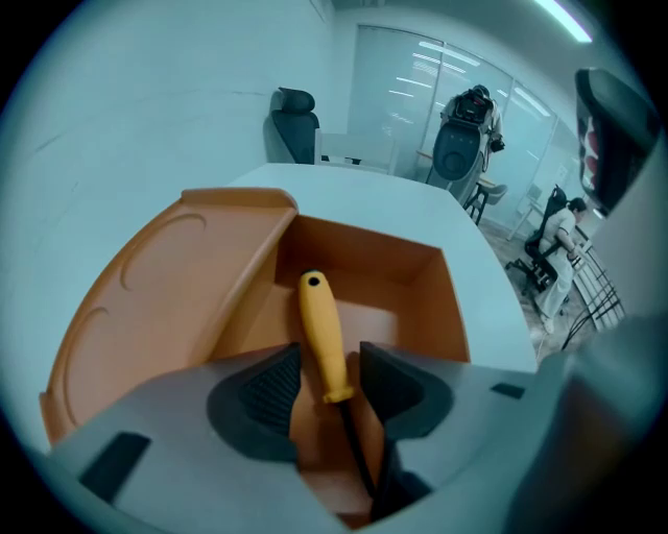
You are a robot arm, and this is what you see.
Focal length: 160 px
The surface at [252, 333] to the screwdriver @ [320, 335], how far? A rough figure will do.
Approx. 6cm
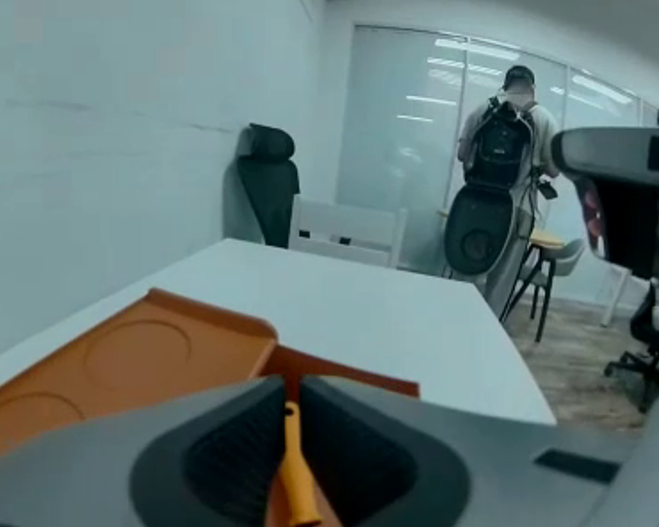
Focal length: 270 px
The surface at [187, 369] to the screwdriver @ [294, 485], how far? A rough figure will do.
Approx. 11cm
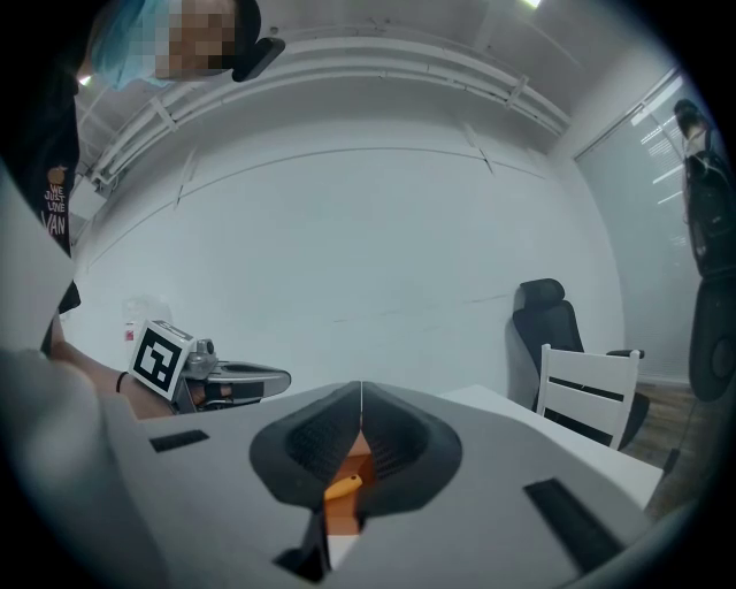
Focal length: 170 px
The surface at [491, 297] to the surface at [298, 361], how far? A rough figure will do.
Approx. 108cm
